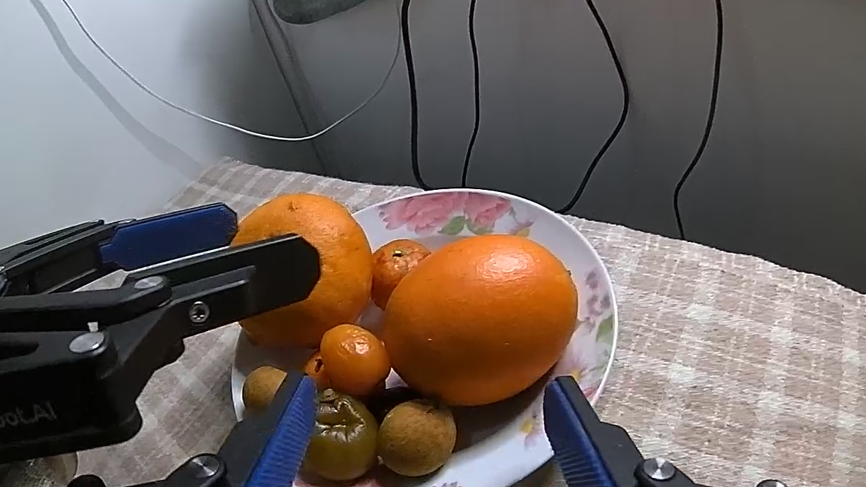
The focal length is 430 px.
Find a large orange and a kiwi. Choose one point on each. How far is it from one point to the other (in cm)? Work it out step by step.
Large orange: pixel (483, 317), depth ≈ 14.1 cm
Kiwi: pixel (416, 431), depth ≈ 14.0 cm
Difference across the image ≈ 4.5 cm
Depth difference = 14.1 - 14.0 = 0.1 cm
Total distance = sqrt(difference across the image^2 + depth difference^2) = sqrt(4.5^2 + 0.1^2) = 4.5 cm
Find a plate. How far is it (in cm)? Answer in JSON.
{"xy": [502, 444], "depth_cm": 14.8}
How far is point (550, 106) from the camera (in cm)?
35.3
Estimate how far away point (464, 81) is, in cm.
38.3
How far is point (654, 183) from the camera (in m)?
0.34
